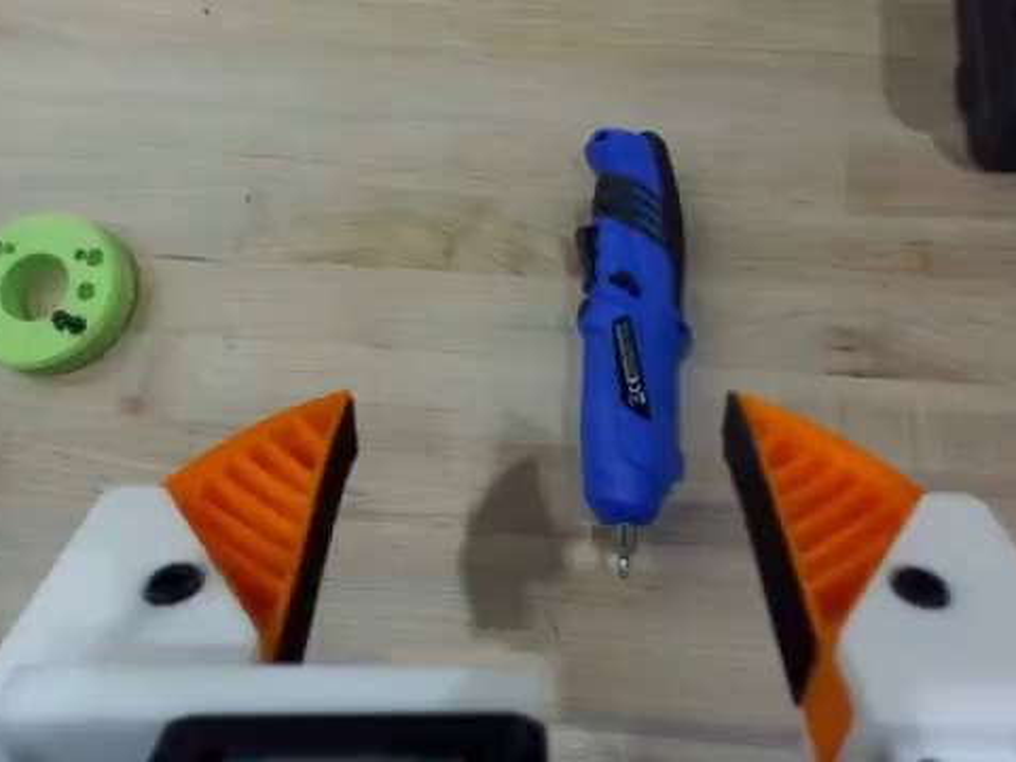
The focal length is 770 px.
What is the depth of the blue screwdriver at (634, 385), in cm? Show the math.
Physical size ≈ 20.2 cm
Endpoints: (629, 131), (637, 527)
Size in pixels = √((637 − 629)² + (527 − 131)²) = 396 px
Depth = focal length × physical size / size in pixels = 770 × 20.2 / 396 = 39.3 cm
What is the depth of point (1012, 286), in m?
0.41
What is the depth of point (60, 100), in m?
0.46
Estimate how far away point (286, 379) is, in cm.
41.8
